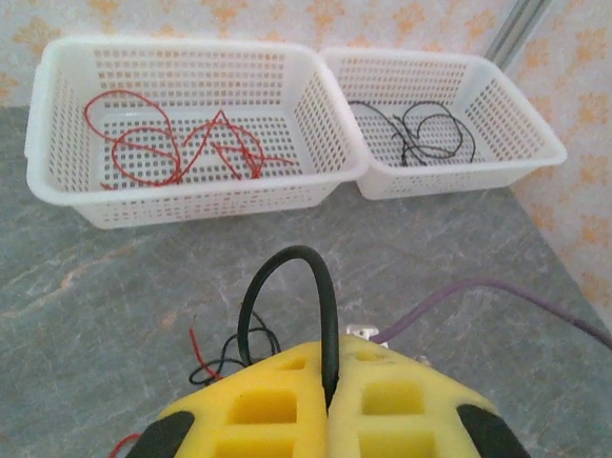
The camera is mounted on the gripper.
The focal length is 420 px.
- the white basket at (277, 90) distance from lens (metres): 0.641
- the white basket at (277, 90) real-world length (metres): 0.352
